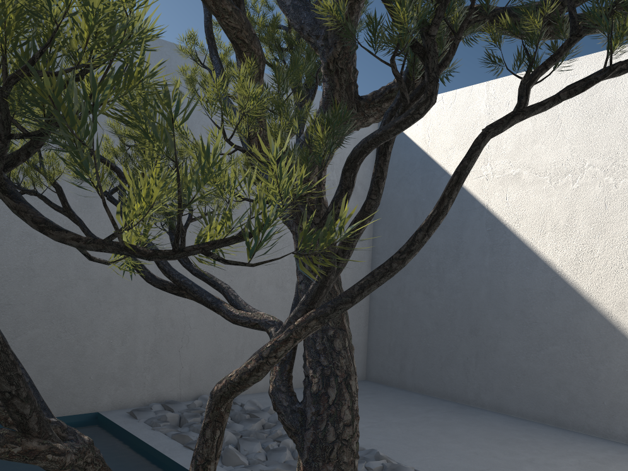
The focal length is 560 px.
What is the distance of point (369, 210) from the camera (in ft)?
3.01

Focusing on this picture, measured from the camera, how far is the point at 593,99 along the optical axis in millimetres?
4135

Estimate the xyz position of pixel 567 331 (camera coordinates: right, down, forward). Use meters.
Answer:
(1.88, 0.71, 4.10)

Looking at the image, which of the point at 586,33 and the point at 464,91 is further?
the point at 464,91

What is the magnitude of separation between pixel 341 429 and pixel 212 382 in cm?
336

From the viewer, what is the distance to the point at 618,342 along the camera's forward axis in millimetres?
3822

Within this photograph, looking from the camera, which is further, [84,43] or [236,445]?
[236,445]

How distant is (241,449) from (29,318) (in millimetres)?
1678

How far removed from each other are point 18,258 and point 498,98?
12.6 feet

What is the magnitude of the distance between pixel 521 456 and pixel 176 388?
2528 mm

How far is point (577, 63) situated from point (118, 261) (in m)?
4.57

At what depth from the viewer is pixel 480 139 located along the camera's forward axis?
837mm

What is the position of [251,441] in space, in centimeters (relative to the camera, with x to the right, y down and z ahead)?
(-37, 122, 323)

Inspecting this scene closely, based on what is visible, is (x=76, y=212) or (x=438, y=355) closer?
(x=76, y=212)

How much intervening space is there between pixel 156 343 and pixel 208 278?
269 cm

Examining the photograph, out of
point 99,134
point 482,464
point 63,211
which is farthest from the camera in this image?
point 99,134

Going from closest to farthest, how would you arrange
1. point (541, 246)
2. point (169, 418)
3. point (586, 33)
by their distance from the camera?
point (586, 33) → point (169, 418) → point (541, 246)

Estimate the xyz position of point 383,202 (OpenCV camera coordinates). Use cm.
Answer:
(70, -33, 563)

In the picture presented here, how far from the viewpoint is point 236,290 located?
4648 mm

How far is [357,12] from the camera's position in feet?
4.21

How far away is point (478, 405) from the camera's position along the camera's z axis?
460cm

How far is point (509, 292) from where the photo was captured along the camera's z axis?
4486 millimetres

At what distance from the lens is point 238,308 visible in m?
1.62
